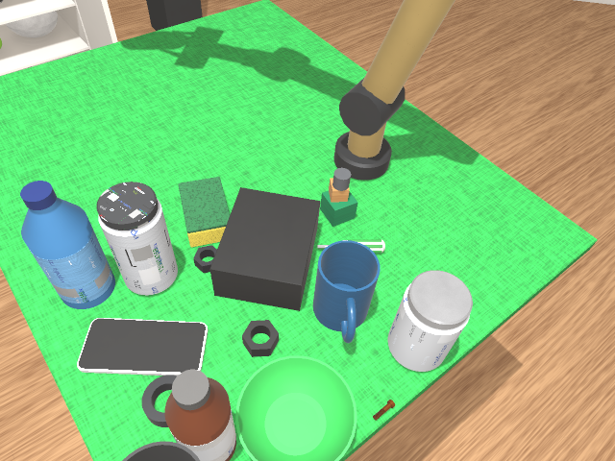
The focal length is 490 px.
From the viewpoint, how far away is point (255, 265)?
603 millimetres

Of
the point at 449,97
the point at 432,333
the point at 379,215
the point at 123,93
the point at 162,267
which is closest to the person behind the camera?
the point at 432,333

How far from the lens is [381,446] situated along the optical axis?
4.196ft

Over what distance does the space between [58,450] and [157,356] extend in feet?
2.911

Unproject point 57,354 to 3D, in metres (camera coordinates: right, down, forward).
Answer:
(-0.295, 0.147, 0.584)

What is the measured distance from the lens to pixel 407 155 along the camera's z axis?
842 mm

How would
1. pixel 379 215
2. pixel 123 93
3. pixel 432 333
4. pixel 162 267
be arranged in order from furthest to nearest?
pixel 123 93 → pixel 379 215 → pixel 162 267 → pixel 432 333

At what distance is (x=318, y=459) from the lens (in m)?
0.510

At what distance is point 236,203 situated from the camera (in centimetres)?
66.6

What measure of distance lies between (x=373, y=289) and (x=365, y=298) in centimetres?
1.4

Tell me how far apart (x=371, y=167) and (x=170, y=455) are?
499mm

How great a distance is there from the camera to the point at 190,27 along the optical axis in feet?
3.489

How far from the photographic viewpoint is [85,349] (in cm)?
58.1

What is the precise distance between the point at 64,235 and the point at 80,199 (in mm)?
231

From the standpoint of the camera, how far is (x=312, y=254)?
69.6 cm

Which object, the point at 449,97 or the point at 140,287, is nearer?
the point at 140,287

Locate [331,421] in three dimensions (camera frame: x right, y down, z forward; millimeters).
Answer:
(26, 212, 543)

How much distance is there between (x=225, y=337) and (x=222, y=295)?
58 mm

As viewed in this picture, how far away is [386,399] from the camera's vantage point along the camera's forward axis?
0.570 meters

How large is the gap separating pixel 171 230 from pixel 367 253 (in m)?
0.295

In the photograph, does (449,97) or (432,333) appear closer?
(432,333)

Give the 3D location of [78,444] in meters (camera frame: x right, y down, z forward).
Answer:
(-0.578, 0.540, 1.246)
